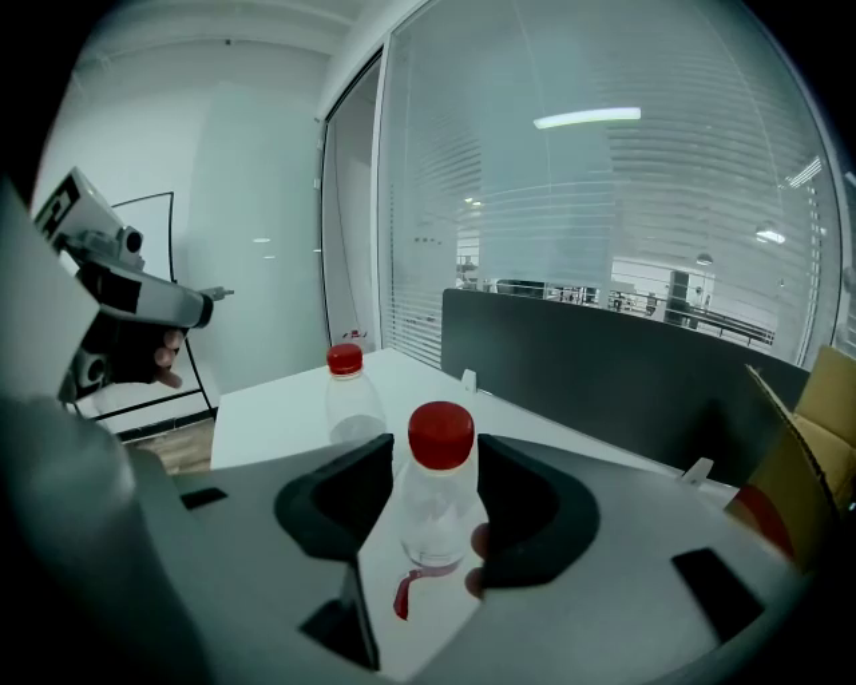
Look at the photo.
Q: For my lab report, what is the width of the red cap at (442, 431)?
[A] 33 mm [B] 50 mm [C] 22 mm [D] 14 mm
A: [A]
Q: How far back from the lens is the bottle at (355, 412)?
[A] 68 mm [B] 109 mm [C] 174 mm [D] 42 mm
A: [C]
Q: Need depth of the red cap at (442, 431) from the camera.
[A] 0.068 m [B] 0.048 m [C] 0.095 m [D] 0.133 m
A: [C]
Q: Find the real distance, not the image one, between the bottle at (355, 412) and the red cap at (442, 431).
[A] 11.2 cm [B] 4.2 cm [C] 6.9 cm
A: [A]
